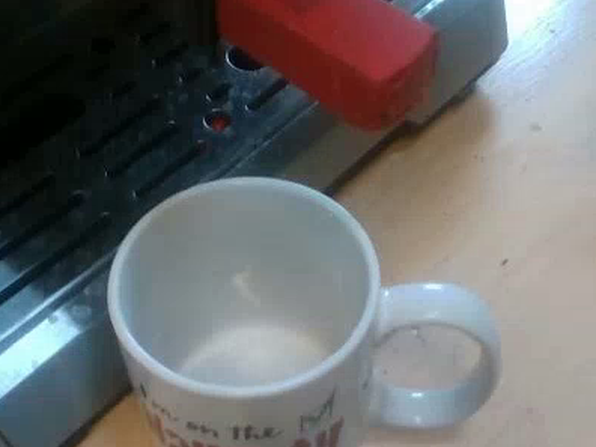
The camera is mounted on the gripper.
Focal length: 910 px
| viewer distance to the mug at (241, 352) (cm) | 35 |
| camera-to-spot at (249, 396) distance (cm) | 25 |
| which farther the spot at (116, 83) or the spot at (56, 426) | spot at (116, 83) |
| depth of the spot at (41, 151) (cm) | 36 |
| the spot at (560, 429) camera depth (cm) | 34 |
